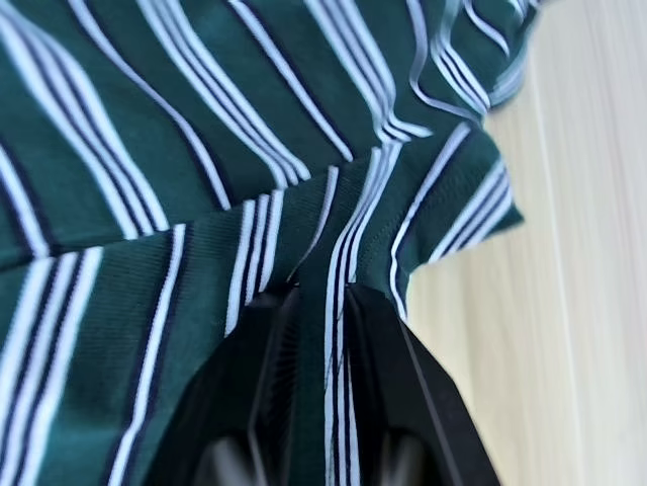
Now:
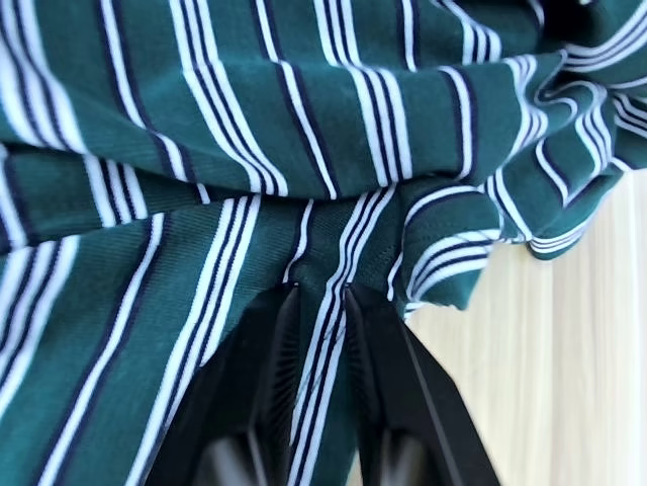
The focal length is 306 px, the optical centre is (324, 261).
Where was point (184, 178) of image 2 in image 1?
moved
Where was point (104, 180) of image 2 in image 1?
moved
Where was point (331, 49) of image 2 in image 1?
out of view
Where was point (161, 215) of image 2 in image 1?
moved
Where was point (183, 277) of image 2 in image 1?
moved
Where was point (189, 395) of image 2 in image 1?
on the gripper
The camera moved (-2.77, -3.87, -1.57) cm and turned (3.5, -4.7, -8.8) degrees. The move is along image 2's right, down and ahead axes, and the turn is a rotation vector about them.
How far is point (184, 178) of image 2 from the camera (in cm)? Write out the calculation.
Same point in image 1: it moved, so can't triangulate
Estimated depth ~ 7.7 cm
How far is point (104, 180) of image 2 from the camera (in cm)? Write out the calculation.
Same point in image 1: it moved, so can't triangulate
Estimated depth ~ 7.5 cm
